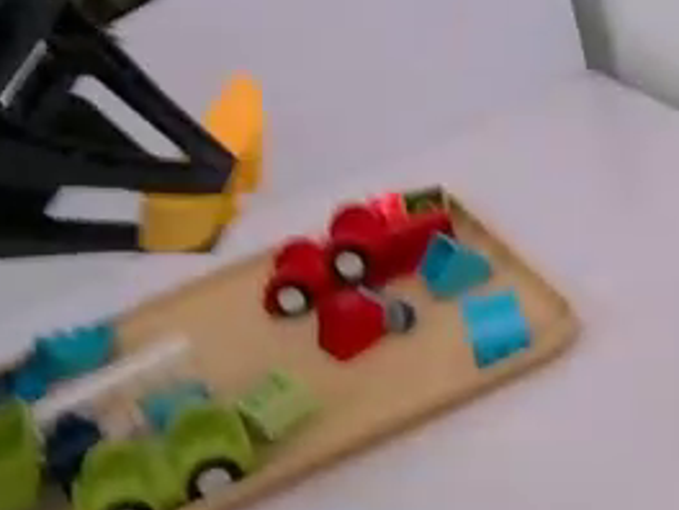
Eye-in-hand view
- Can you estimate how far the spot at [551, 434] is from the spot at [186, 215] (mm)?
- 238 mm
- How far back from the lens is the spot at [140, 408] (mm)?
- 610 mm
- Between the spot at [186, 215] and the spot at [304, 127], how much farther out is the latter (mm)?
- 504 mm
- Quick one: the spot at [621, 356] nearer the lens than the spot at [538, 114]?
- Yes
